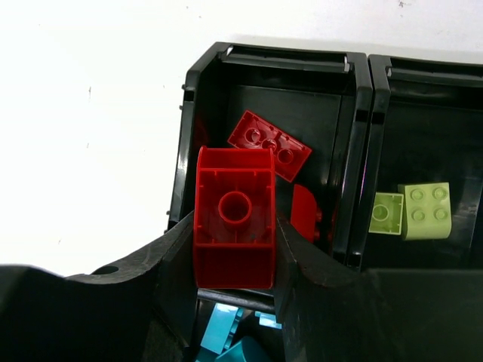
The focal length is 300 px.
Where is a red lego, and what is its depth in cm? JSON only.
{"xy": [234, 245], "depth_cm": 11.0}
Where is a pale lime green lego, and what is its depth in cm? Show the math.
Position in the image: (426, 211)
Edges: (423, 184), (426, 238)
Size in the image = sqrt((426 - 423)^2 + (238 - 184)^2) = 54 px
Actual size: about 4.3 cm
Depth = focal length * actual size / size in the image = 300 * 4.3 / 54 = 23.9 cm
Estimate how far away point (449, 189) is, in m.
0.243
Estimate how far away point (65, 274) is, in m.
0.308
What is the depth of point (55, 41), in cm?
30.1
